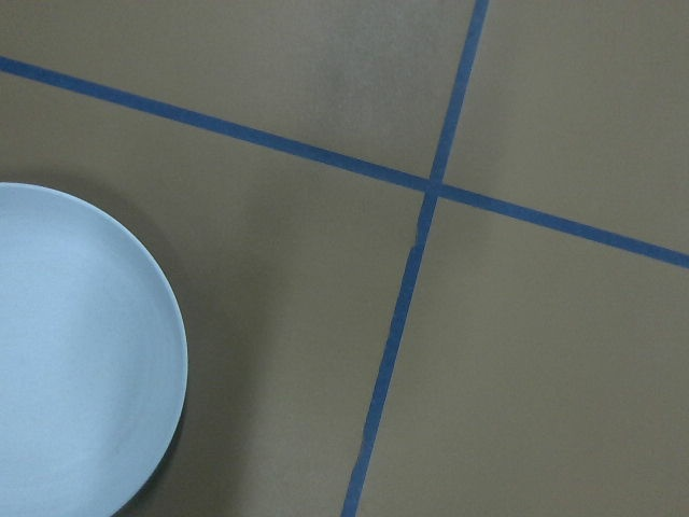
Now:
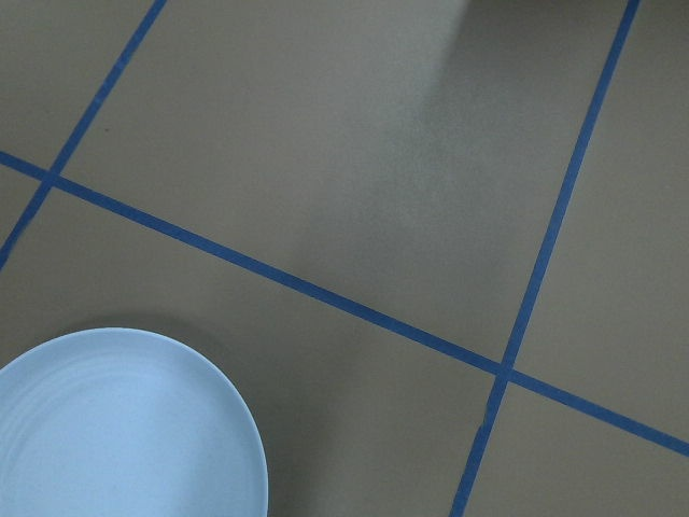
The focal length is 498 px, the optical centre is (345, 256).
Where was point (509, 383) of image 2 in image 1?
[439, 199]
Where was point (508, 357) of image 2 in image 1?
[436, 172]
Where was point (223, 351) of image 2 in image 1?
[123, 204]
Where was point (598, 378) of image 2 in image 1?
[531, 182]
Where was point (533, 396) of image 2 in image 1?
[465, 209]
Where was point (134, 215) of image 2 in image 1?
out of view
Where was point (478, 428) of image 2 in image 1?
[410, 248]
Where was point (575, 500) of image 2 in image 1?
[514, 306]
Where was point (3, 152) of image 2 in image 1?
out of view
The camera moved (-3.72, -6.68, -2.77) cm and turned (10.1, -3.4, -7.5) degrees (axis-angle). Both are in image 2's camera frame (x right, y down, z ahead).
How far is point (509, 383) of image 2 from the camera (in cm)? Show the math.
Match in image 1: (439, 199)
Lens distortion: small
Without the rotation = (439, 199) rotated by (-10.1, 3.4, 7.5) degrees = (471, 302)
Shift in y = 302 − 383 = -81 px
Pixels from centre = 302 − 256 = 46 px
Depth = (focal length × move down − pixels from centre × move ahead) ÷ shift = (498 × (-6.68) − 46 × (-2.77)) ÷ (-81) = (-3326.64 − (-127.42)) ÷ (-81) = -3199.22 ÷ (-81) = 39.5 cm
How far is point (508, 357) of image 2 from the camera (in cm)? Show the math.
Match in image 1: (436, 172)
Lens distortion: small
Without the rotation = (436, 172) rotated by (-10.1, 3.4, 7.5) degrees = (470, 274)
Shift in y = 274 − 357 = -83 px
Pixels from centre = 274 − 256 = 18 px
Depth = (focal length × move down − pixels from centre × move ahead) ÷ shift = (498 × (-6.68) − 18 × (-2.77)) ÷ (-83) = (-3326.64 − (-49.86)) ÷ (-83) = -3276.78 ÷ (-83) = 39.5 cm
